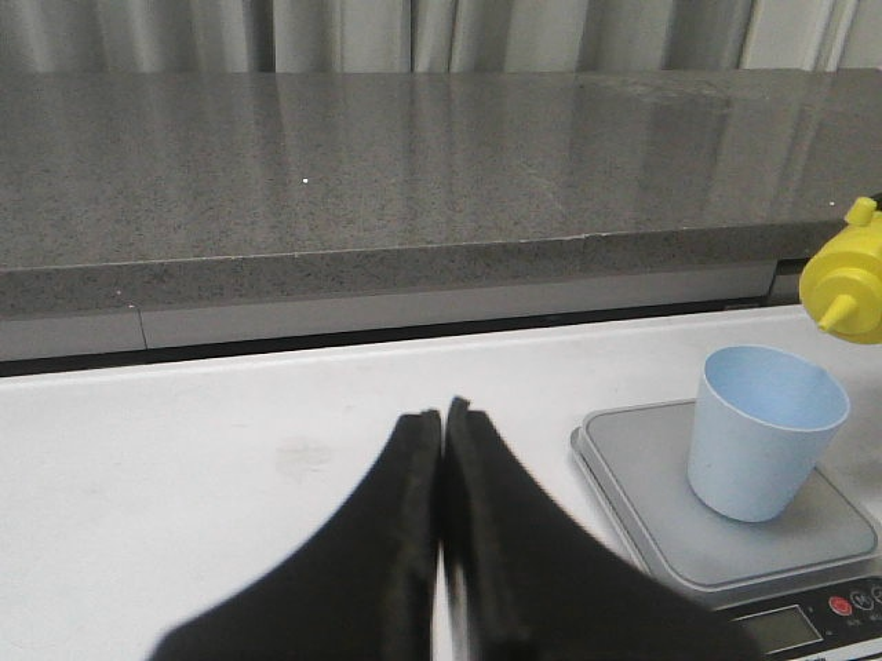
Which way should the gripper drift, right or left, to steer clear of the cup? left
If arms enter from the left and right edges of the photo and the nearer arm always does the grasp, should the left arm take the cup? no
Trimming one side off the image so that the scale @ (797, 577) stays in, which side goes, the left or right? left
